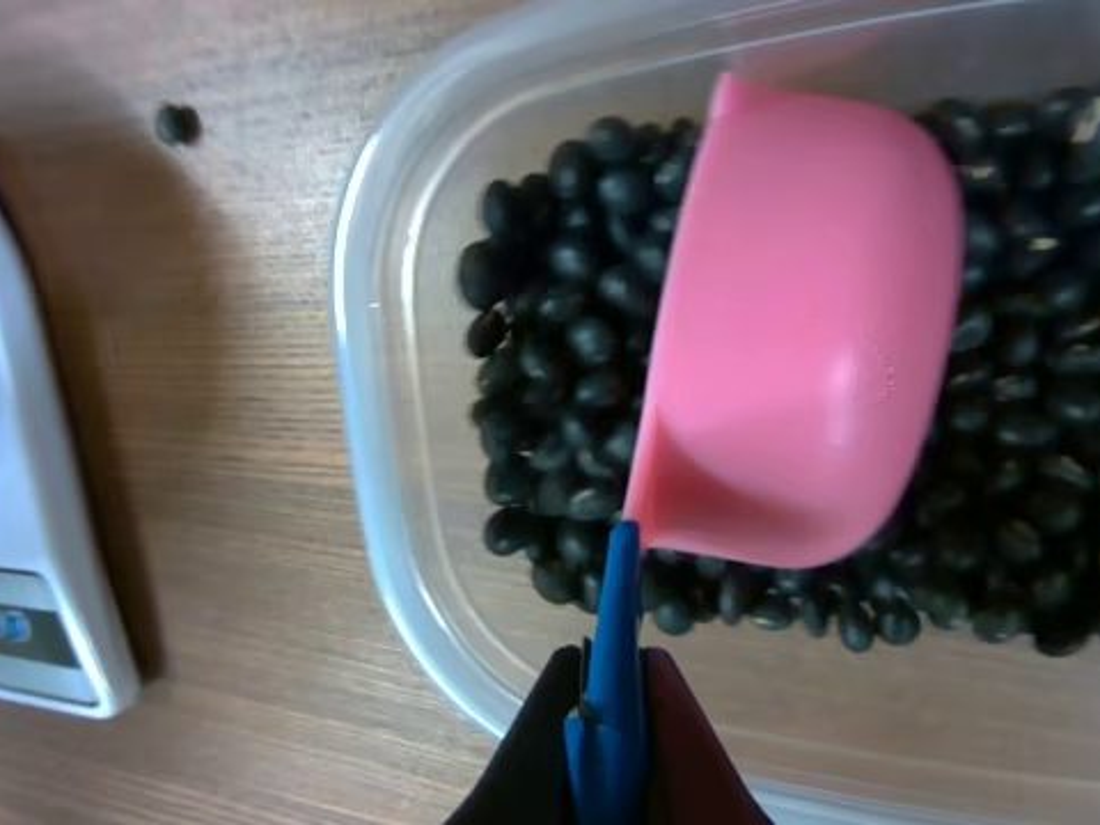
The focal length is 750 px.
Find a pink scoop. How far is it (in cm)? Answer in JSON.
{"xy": [807, 312], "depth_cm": 10.3}
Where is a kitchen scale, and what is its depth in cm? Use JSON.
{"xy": [3, 610], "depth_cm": 25.8}
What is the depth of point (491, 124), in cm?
17.6
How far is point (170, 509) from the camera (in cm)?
24.6
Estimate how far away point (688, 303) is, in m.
0.105
